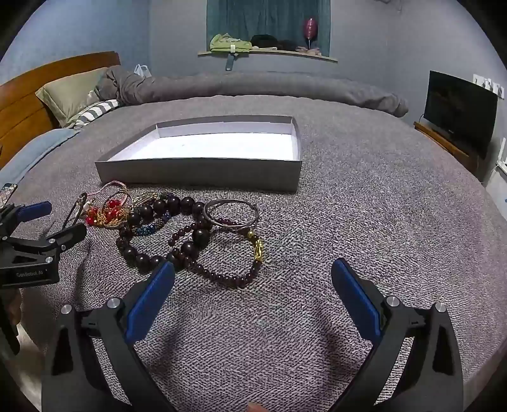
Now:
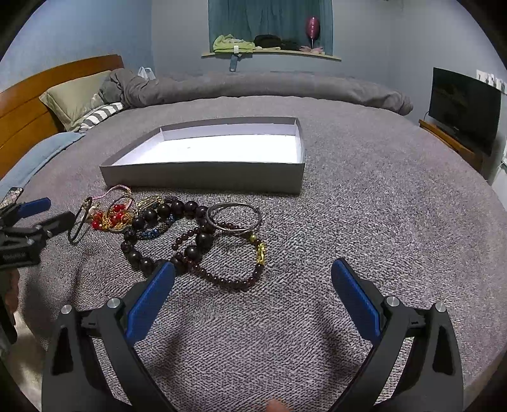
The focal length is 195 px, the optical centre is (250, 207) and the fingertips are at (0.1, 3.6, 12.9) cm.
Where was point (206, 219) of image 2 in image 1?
[203, 215]
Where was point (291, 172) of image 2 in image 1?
[288, 169]
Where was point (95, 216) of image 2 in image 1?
[89, 212]
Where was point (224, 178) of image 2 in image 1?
[221, 175]
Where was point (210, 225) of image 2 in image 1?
[207, 221]
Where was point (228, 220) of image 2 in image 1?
[225, 216]
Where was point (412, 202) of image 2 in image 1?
[407, 201]
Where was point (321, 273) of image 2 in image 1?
[319, 270]
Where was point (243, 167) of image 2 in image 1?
[240, 164]
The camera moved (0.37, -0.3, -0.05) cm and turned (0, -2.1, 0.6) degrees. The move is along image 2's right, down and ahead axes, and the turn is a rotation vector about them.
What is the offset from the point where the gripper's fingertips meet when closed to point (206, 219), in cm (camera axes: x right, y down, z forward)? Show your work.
Match in image 1: (203, 215)
Lens distortion: small
Without the rotation = (203, 215) rotated by (0, 2.1, -0.6) degrees = (211, 215)
Shift in x = 211 − 206 = 5 px, too small to triangulate
Depth by eye ≈ 16.2 cm
Right of the camera = (x − centre x) × depth / focal length = (206 − 250) × 16.2 / 195 = -3.7 cm
Down from the camera = (y − centre y) × depth / focal length = (219 − 207) × 16.2 / 195 = 1.0 cm
From the fingertips = (right, down, depth) − fingertips = (-3.7, 1.0, 16.2) − (0.1, 3.6, 12.9) = (-3.8, -2.6, 3.3) cm
Would closing now pinch that exact spot? no
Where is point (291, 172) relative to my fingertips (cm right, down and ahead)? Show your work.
Match in image 1: (288, 169)
Lens distortion: small
Without the rotation = (288, 169) rotated by (0, 2.1, -0.6) degrees = (295, 168)
Shift in x = 295 − 291 = 4 px, too small to triangulate
Depth by eye ≈ 18.2 cm
Right of the camera ≈ 3.9 cm
Down from the camera ≈ -3.4 cm
From the fingertips = (right, down, depth) − fingertips = (3.9, -3.4, 18.2) − (0.1, 3.6, 12.9) = (3.8, -7.0, 5.3) cm
Would closing now pinch that exact spot? no
